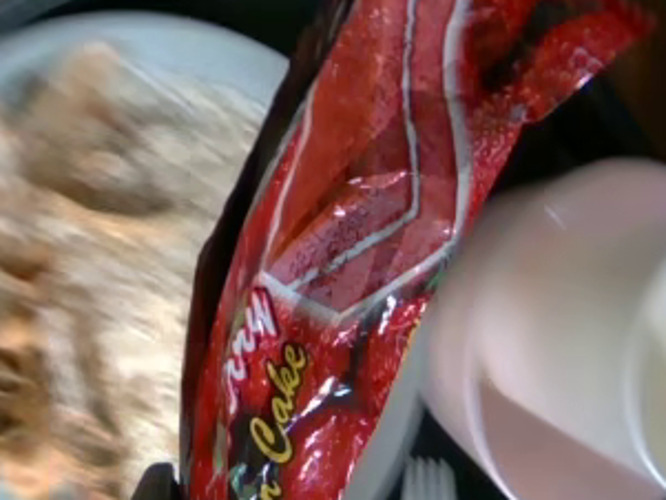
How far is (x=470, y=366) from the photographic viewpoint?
228 mm

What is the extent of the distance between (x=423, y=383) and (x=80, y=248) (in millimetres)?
127

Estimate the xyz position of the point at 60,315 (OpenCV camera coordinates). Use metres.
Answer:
(-0.073, 0.018, 0.184)

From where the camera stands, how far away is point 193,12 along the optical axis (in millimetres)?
213

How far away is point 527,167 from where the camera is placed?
0.286 meters

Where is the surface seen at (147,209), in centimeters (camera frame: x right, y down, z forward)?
(-5.2, -1.1, 19.5)

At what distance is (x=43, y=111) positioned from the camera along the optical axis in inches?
7.18

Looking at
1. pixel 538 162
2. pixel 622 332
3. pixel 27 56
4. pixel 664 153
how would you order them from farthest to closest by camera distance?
pixel 664 153, pixel 538 162, pixel 622 332, pixel 27 56

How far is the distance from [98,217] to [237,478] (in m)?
0.119

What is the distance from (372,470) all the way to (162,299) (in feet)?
0.343

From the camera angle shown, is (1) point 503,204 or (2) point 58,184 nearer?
(2) point 58,184

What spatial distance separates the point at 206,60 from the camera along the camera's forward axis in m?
0.205

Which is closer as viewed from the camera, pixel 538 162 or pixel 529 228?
pixel 529 228

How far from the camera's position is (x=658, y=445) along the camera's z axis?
0.209 meters

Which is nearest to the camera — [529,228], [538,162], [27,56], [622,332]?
[27,56]

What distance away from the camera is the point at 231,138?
0.707 ft

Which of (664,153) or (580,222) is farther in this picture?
(664,153)

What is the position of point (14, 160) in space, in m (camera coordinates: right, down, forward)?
(-0.083, -0.024, 0.177)

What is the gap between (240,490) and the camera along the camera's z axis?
0.276 feet

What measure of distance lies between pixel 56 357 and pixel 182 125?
75 millimetres

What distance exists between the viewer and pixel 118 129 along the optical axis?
0.637 ft

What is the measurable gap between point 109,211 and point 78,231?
10 mm
